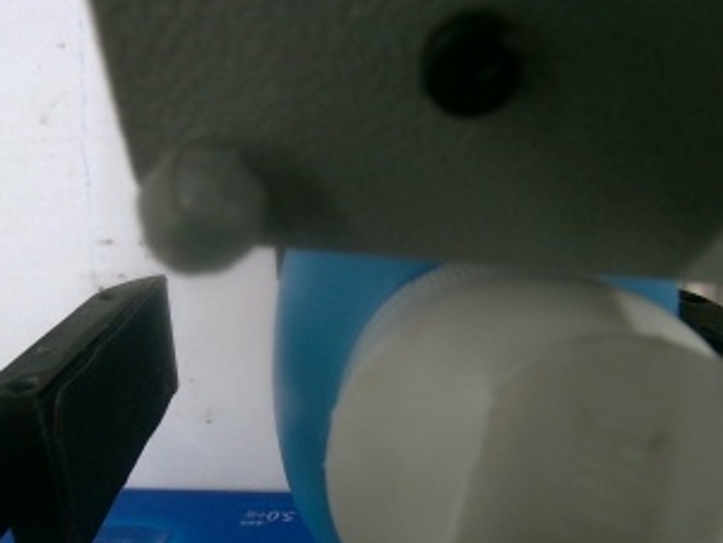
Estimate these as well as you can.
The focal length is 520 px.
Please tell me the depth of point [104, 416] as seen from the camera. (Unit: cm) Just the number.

7.5

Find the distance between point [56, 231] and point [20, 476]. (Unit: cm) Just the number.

31.8

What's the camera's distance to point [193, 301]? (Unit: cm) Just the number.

34.1

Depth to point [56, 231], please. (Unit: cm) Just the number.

33.3

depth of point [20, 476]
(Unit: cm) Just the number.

6.3

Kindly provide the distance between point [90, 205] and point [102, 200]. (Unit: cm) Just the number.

0.9

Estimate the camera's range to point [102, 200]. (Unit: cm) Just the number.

33.1

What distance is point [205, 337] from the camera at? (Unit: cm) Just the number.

34.5

